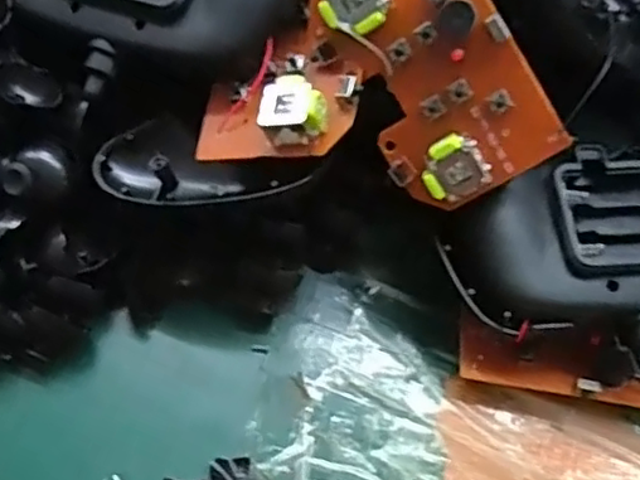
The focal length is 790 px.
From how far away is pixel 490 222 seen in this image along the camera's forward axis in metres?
0.287

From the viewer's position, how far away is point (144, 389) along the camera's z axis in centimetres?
29.7

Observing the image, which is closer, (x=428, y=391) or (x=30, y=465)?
(x=30, y=465)

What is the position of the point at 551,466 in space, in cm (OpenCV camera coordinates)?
(8.7, 8.6, 29.9)

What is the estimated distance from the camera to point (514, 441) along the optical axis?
0.302 m

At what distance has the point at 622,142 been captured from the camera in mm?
321

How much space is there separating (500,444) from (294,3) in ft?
0.592

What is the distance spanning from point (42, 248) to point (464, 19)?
17.2 centimetres

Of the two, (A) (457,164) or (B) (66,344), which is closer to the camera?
(A) (457,164)

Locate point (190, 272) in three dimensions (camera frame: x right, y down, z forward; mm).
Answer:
(-51, 13, 310)

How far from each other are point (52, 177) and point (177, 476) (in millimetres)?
121

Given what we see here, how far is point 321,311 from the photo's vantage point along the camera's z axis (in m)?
0.318

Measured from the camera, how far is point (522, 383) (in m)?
0.301

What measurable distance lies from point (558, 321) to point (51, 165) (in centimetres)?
19.5

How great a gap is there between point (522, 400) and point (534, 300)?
2.00 inches

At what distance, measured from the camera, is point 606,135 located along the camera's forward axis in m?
0.323

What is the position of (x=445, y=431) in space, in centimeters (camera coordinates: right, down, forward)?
(4.7, 7.3, 29.9)

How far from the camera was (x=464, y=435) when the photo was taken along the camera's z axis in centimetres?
30.0

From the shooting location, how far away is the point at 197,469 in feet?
0.927

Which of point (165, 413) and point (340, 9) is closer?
point (340, 9)

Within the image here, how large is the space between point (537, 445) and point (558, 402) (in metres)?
0.019
